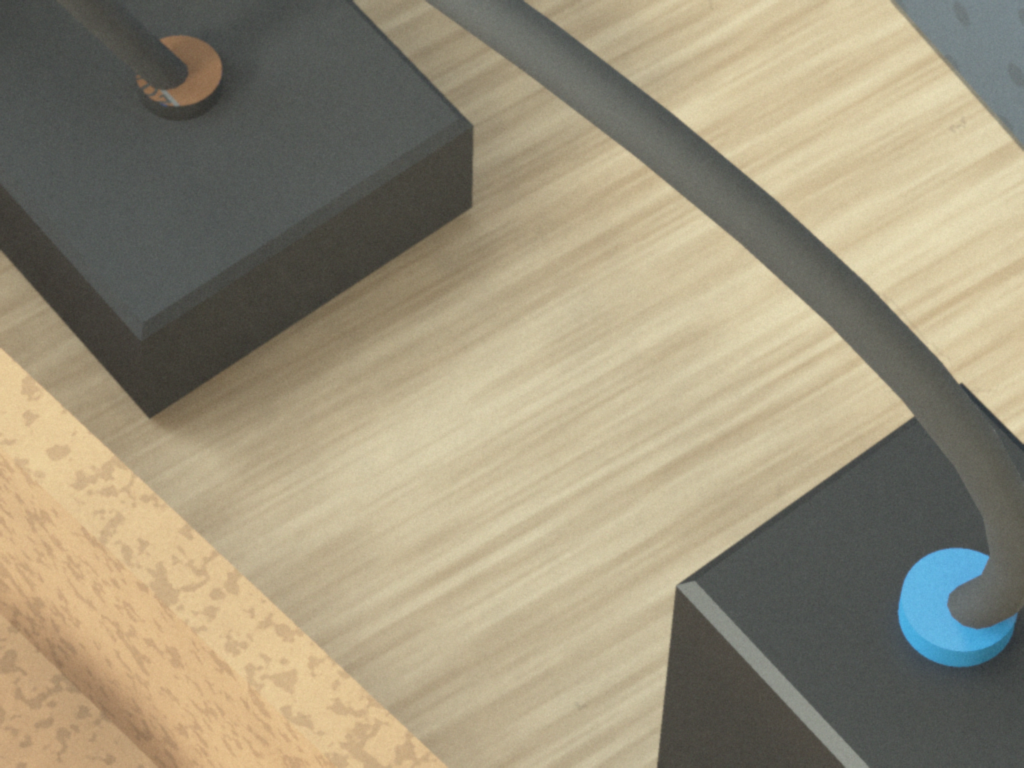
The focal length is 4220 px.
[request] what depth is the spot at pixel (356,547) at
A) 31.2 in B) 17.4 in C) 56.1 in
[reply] A
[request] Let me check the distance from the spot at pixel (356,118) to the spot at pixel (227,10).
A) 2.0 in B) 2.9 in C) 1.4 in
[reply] C
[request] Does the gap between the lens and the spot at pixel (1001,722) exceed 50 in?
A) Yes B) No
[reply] B
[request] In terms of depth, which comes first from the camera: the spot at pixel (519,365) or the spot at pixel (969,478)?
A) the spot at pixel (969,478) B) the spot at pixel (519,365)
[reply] A
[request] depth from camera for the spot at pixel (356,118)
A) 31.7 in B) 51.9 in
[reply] A
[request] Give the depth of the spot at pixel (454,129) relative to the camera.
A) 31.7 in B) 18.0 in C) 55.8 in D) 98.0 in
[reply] A
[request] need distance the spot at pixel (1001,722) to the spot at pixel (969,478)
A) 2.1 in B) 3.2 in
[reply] A
